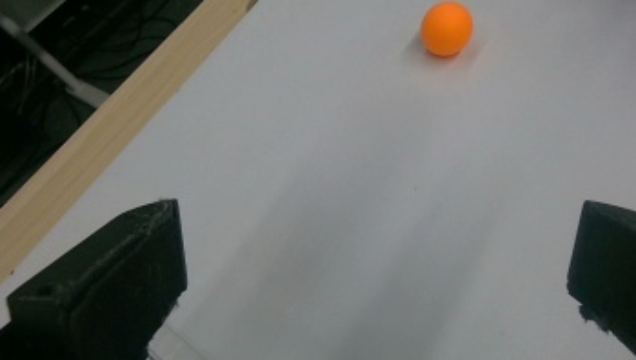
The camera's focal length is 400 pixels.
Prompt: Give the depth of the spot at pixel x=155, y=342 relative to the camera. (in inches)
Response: 10.6 inches

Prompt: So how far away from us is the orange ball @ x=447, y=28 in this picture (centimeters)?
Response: 29.6 centimeters

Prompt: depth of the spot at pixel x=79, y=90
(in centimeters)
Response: 153.4 centimeters

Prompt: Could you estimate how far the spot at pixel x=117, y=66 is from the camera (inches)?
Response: 63.1 inches

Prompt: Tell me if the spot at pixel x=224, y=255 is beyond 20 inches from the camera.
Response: No

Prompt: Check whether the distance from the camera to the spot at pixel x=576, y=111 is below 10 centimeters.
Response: No

